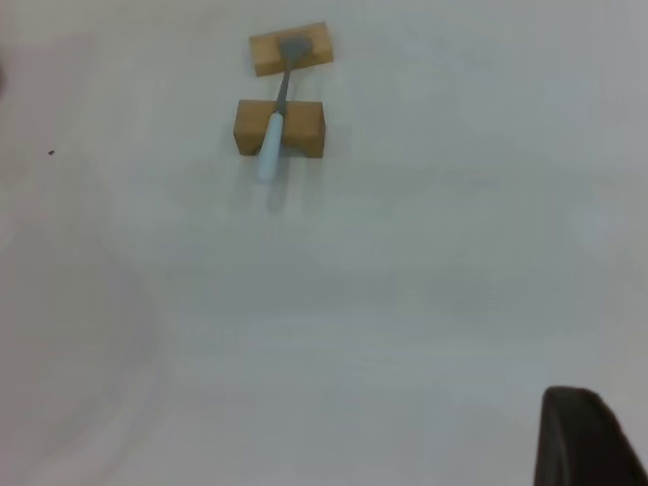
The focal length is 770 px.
Which is farther from the spot the photo was taken from, the spot at (x=123, y=422) or the spot at (x=100, y=32)?
Options: the spot at (x=100, y=32) | the spot at (x=123, y=422)
the spot at (x=100, y=32)
What is the distance between the spot at (x=100, y=32) and the spot at (x=420, y=203), measured point to point?
Options: 12.0 in | 18.6 in
12.0 in
Camera-to-spot at (x=578, y=399) range?
Options: 8.9 in | 17.4 in | 4.6 in | 2.4 in
4.6 in
Less than 51 in between the lens and the spot at (x=420, y=203)?
Options: Yes | No
Yes
Which is at less depth: the spot at (x=325, y=81) or the spot at (x=494, y=388)?
Options: the spot at (x=325, y=81) | the spot at (x=494, y=388)
the spot at (x=494, y=388)
What depth would a depth sensor at the camera report for the spot at (x=313, y=398)?
Options: 40.9 in | 19.1 in
19.1 in
